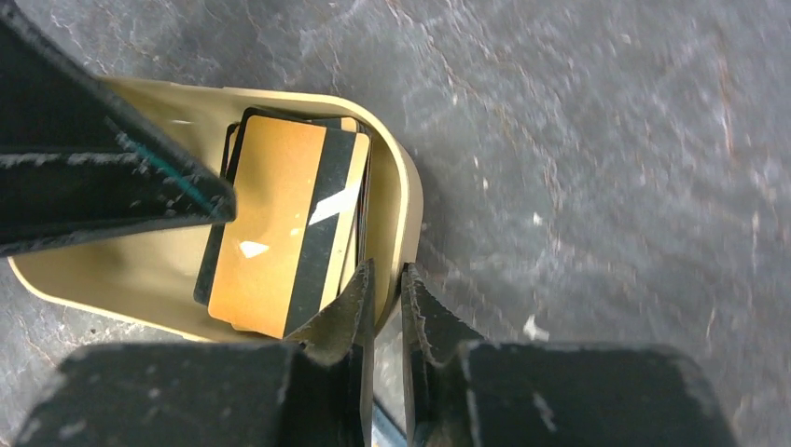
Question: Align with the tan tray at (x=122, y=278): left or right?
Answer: Left.

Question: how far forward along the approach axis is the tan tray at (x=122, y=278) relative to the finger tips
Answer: 24 millimetres.

